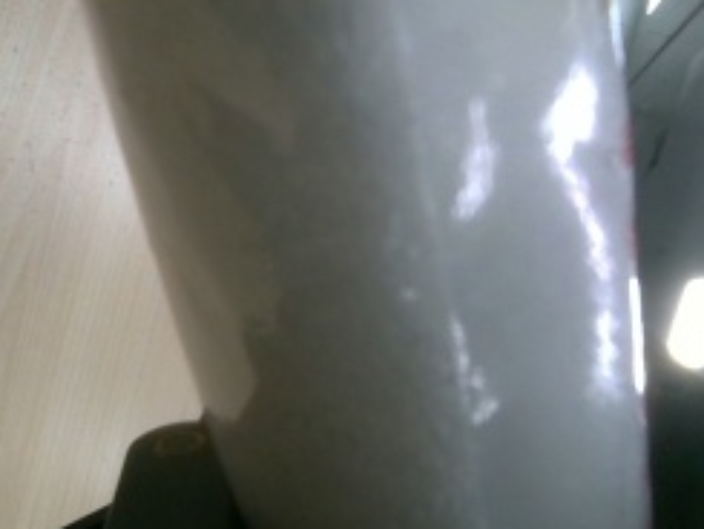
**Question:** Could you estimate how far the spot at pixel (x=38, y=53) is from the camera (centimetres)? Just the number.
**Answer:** 23.6

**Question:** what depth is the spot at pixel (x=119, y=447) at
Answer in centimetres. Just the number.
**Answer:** 38.3

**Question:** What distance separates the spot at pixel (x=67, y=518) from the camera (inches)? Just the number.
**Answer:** 13.5

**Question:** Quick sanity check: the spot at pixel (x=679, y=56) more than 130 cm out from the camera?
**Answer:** yes

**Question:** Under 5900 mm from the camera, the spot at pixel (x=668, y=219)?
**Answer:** yes

